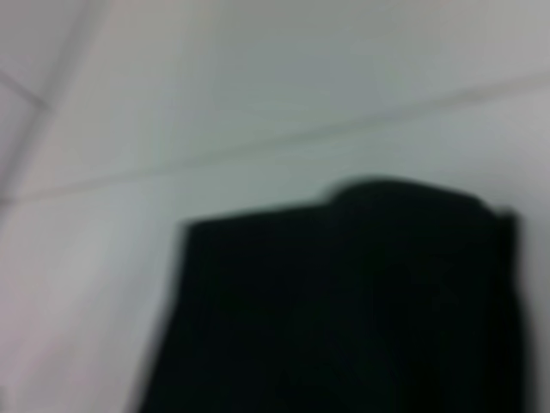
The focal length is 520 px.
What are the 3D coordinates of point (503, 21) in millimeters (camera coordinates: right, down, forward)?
(156, -130, 369)

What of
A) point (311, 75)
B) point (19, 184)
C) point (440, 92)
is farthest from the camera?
point (19, 184)

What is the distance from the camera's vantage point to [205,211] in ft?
1.58

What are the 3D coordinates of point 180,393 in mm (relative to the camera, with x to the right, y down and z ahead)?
(-69, 129, 364)

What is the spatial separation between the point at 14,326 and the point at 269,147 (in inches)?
14.62

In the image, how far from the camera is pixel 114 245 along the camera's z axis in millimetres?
554

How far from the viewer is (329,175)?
0.40 meters

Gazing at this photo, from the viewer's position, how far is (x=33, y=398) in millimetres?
497

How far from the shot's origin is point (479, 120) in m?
0.34

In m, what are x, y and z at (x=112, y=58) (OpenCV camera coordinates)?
(-0.273, -0.242, 0.852)

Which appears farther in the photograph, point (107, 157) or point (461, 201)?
point (107, 157)

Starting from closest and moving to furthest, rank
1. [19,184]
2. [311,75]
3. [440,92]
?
[440,92], [311,75], [19,184]

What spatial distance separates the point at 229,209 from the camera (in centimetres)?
46.0

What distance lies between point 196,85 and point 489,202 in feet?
1.34

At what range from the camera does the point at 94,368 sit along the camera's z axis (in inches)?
18.18

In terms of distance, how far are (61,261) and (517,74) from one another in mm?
511

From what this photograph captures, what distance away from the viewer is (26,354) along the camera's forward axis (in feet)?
1.80

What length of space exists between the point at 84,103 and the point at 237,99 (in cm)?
38.7

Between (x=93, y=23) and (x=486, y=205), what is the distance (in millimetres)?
850

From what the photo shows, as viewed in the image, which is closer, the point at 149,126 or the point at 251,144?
the point at 251,144

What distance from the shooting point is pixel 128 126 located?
2.241 feet

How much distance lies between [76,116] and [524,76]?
68.3 cm

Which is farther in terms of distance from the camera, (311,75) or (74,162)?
(74,162)
